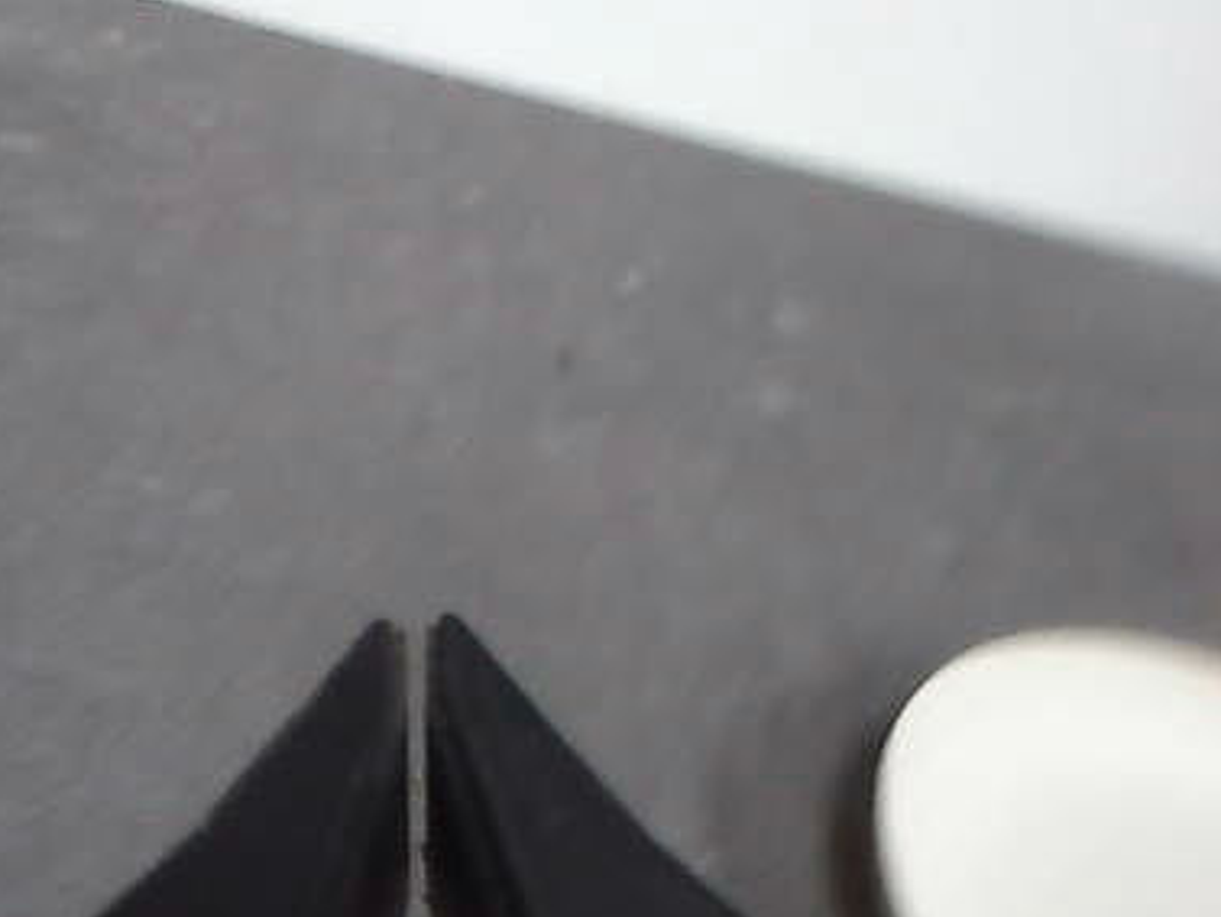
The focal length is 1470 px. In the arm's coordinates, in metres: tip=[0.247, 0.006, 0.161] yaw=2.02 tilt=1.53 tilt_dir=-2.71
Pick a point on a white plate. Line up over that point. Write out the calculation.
White plate: at (1157, 860)
Spot straight below the gripper: below the picture
Offset right in the picture: about 0.207 m
Offset up in the picture: about 0.164 m
Picture right, in the arm's axes = (cos(yaw), sin(yaw)) = (cos(2.02), sin(2.02)) = (-0.434, 0.901)
Picture up, in the arm's axes = (-sin(yaw), cos(yaw)) = (-0.901, -0.434)
Move = offset right * picture right + offset up * picture up = 0.207 * (-0.434, 0.901) + 0.164 * (-0.901, -0.434) = (-0.238, 0.115) m
Target = tip + move = (0.247, 0.006) + (-0.238, 0.115) = (0.009, 0.121) m
Length of the move = sqrt((-0.238)^2 + 0.115^2) = 0.264 m
Lined up already (within 0.02 m)? 0.264 >= 0.02, so no
